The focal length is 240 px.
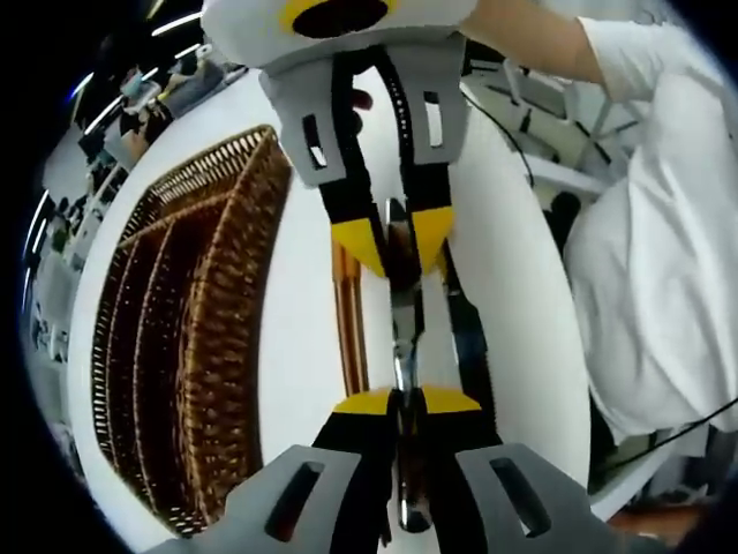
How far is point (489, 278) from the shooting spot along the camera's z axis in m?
0.146

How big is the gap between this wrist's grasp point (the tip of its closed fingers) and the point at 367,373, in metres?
0.014

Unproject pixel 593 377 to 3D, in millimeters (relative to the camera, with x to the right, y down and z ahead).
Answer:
(213, 100, 184)

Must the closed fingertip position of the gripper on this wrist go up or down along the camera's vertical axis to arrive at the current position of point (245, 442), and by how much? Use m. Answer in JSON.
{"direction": "down", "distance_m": 0.048}

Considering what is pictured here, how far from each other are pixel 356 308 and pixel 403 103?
0.367ft

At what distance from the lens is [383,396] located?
9.6cm

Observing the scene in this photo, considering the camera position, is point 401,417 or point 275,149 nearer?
point 401,417

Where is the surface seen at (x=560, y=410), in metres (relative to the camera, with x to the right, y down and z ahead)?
(0.100, 0.076, 0.108)

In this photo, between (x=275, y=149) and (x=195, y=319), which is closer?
(x=195, y=319)

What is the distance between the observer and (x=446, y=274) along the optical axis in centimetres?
14.9

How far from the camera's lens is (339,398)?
124mm

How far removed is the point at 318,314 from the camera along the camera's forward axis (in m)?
0.145

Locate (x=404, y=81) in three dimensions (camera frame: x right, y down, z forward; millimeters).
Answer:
(3, -80, 72)

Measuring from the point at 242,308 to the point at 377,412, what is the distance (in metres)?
0.111

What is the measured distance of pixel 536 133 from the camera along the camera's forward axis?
1.127 metres

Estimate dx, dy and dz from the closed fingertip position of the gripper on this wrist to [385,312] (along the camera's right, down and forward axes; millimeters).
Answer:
(-3, -35, 18)

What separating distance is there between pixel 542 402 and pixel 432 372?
0.070 metres

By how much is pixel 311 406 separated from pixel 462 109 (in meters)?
0.168

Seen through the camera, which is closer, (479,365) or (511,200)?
(479,365)

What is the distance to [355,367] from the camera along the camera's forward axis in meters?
0.129

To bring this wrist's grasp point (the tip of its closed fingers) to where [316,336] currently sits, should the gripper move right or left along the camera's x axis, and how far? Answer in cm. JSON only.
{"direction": "left", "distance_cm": 4.5}

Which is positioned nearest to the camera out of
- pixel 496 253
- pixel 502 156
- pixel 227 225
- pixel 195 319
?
pixel 195 319

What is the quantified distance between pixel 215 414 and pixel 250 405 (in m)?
0.032

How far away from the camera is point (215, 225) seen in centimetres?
15.5

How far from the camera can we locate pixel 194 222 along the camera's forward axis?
0.146 meters

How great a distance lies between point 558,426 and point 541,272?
0.334ft

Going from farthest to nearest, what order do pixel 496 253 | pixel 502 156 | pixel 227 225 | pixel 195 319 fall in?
pixel 502 156
pixel 496 253
pixel 227 225
pixel 195 319
